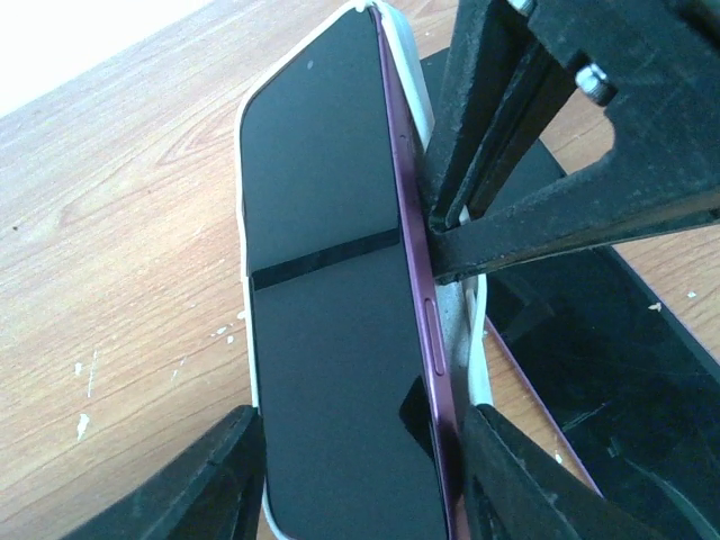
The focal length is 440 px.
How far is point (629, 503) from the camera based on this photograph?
0.167 meters

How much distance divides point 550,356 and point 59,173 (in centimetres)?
41.4

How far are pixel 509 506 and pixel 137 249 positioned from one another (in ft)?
1.012

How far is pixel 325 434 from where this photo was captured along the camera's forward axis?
4.60 inches

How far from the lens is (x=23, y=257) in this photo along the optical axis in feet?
1.122

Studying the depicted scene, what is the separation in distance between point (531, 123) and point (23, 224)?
410mm

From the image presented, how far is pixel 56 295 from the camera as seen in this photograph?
1.023 feet

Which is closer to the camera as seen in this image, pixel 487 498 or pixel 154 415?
pixel 487 498

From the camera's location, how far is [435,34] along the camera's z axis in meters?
0.335

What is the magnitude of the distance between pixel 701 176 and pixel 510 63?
0.049 m

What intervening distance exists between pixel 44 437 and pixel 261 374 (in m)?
0.208

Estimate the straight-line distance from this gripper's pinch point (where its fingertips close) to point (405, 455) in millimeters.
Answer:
13

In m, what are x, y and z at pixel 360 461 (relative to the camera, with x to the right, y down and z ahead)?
(0.001, 0.047, 0.109)

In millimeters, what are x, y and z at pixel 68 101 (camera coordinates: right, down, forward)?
(-290, -170, 437)

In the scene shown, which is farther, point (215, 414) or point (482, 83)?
point (215, 414)

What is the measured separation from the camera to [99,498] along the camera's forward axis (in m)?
0.232

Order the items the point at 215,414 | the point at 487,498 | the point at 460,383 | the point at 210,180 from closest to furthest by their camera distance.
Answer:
the point at 487,498 < the point at 460,383 < the point at 215,414 < the point at 210,180

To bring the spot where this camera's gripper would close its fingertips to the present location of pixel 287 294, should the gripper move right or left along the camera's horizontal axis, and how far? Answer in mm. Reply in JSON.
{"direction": "left", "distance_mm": 22}

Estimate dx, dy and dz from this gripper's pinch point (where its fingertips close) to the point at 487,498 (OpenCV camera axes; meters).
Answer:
(0.022, 0.006, -0.016)

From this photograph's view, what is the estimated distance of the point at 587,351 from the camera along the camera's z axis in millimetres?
195

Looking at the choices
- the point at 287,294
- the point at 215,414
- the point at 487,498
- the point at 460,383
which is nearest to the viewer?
the point at 487,498

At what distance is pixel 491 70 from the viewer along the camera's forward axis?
0.088 meters

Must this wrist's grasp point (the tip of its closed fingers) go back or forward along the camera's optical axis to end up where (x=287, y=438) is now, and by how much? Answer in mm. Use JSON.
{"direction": "forward", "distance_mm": 33}

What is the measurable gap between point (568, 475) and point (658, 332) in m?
0.164

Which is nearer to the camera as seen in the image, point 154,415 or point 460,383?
point 460,383

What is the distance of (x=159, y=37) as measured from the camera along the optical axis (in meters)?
0.450

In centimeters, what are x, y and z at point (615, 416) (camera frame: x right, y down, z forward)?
(10.8, 6.0, 18.1)
